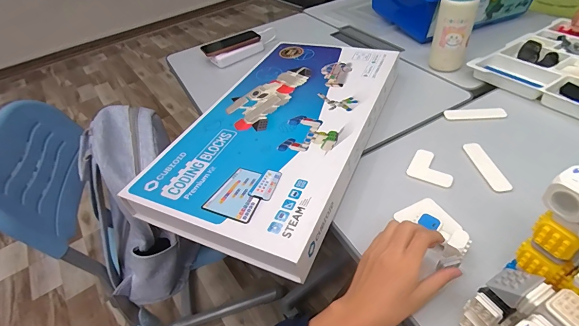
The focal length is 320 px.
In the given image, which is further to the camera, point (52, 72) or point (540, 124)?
point (52, 72)

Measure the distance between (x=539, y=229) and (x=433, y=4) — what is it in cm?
65.9

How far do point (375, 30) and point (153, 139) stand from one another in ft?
2.417

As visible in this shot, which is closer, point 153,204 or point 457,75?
point 153,204

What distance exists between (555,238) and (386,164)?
292 millimetres

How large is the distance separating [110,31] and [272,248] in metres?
2.651

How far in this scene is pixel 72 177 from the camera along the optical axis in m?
0.772

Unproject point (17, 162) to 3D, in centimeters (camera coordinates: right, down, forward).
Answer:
(-55.7, -0.1, 64.8)

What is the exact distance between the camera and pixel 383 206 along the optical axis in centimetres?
47.9

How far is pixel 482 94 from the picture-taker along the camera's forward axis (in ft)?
2.138

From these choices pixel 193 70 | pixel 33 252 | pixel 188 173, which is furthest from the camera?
pixel 33 252

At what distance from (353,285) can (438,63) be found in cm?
58.8

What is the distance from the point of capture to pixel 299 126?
553 millimetres

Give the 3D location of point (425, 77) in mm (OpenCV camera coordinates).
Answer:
(304, -190, 708)

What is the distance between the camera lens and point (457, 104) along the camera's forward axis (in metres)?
0.641

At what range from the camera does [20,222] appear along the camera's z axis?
1.885 feet

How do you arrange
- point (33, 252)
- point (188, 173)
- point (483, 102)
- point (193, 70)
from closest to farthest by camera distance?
point (188, 173) → point (483, 102) → point (193, 70) → point (33, 252)

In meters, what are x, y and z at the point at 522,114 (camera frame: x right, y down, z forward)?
(0.432, -0.091, 0.590)

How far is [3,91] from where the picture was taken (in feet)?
6.845

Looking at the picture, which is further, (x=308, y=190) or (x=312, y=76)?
(x=312, y=76)

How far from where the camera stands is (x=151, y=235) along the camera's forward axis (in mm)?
589

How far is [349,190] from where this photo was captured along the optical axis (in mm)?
506

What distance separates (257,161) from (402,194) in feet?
0.758
